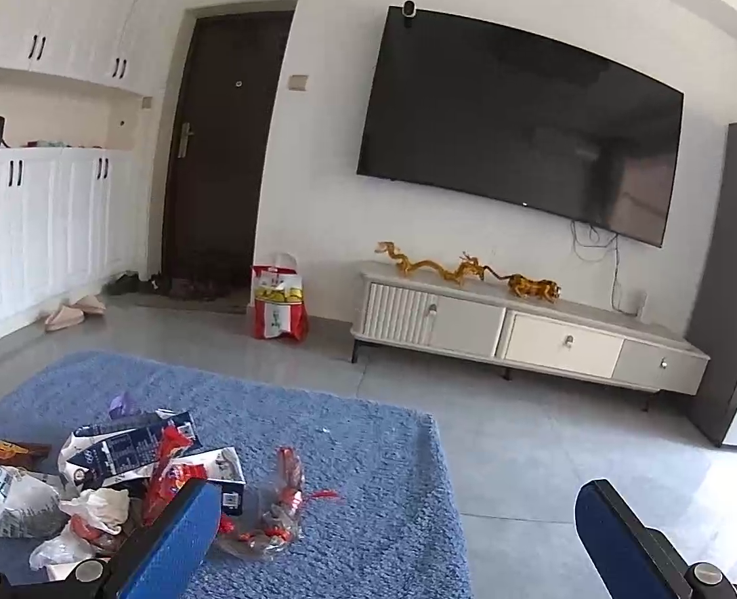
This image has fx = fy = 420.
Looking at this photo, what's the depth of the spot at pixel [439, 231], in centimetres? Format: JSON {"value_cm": 194.4}
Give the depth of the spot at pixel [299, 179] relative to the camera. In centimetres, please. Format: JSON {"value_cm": 199.9}
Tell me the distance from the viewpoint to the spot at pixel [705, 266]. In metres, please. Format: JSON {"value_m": 1.783}
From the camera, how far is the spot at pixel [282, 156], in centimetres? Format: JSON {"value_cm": 199.0}
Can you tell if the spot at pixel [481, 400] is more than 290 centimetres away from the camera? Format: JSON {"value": false}
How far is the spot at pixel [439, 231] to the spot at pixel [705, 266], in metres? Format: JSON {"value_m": 1.541}
